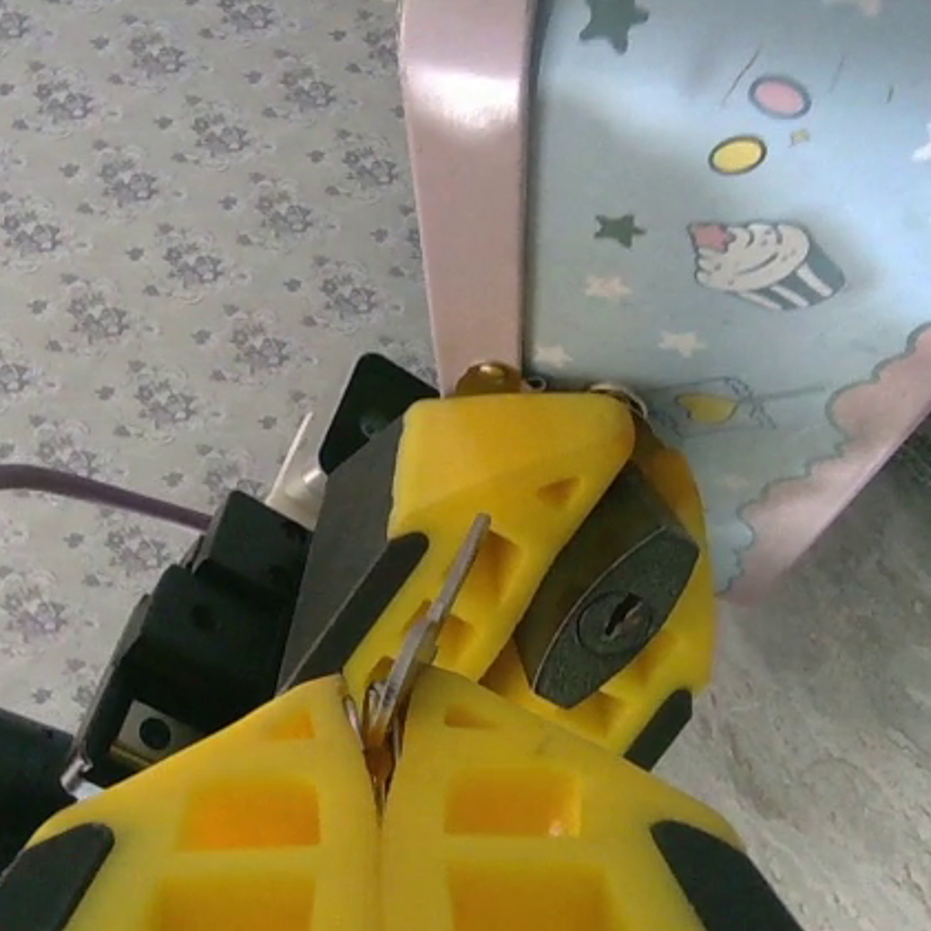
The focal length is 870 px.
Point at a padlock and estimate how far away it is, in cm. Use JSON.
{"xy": [637, 580], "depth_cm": 12.0}
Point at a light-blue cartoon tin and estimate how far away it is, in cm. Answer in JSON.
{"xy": [790, 160], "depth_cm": 9.5}
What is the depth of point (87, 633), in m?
0.650
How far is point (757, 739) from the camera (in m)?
0.248
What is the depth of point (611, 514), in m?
0.126
